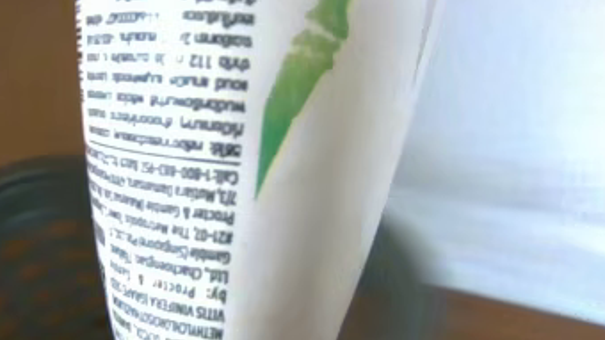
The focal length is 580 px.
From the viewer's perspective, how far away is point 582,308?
0.572m

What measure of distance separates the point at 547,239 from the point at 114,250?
0.541 meters

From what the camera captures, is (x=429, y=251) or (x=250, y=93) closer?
(x=250, y=93)

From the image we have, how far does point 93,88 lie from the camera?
0.193 feet

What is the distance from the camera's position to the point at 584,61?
44.6cm

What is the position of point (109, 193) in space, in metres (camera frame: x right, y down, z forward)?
(-0.020, 0.002, 0.059)

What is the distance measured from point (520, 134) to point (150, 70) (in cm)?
48.0

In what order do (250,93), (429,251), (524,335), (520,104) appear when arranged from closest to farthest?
1. (250,93)
2. (520,104)
3. (524,335)
4. (429,251)

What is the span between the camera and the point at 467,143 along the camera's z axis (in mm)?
521

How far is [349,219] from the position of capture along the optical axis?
6.3cm

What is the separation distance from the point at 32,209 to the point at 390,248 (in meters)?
0.239

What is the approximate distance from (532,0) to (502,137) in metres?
0.113

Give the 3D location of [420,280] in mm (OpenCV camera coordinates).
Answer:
(55, 53, 281)

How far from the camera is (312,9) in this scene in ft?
0.181

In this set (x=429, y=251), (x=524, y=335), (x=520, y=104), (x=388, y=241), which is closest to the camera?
(x=388, y=241)

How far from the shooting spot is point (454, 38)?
0.473m

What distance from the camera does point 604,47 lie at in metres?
0.437

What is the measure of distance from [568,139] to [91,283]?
0.387 metres

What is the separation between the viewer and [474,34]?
0.466m

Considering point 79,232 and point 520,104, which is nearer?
point 79,232

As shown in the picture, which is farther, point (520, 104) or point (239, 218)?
point (520, 104)

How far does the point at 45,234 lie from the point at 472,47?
0.348 metres

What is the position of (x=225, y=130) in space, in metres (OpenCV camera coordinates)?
(-0.007, -0.004, 0.055)
